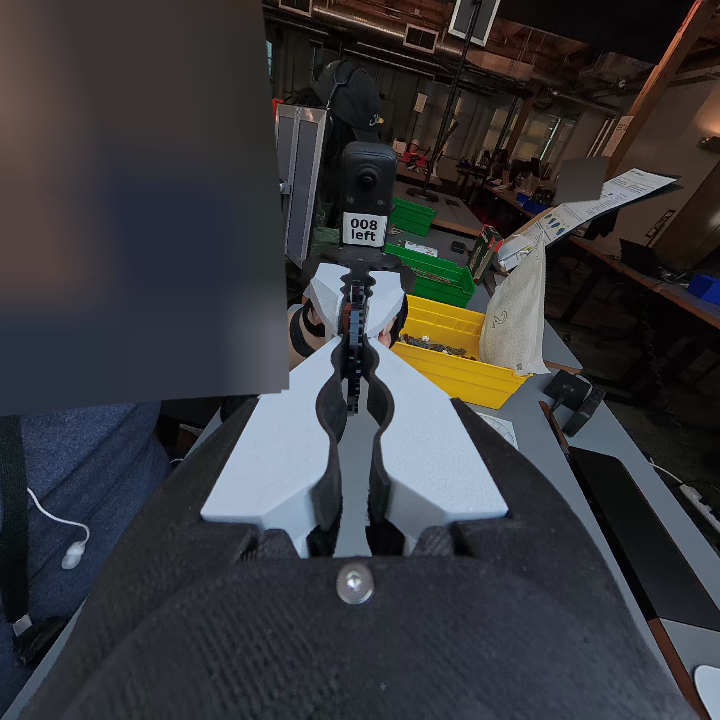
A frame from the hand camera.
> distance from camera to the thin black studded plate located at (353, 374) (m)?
0.13 metres
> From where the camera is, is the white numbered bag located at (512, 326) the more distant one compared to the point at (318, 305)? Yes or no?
yes
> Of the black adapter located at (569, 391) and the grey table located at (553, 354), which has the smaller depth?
the black adapter
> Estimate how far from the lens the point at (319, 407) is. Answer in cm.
9 centimetres
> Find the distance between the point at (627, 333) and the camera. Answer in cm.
296 centimetres
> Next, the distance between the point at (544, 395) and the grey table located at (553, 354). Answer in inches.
9 inches
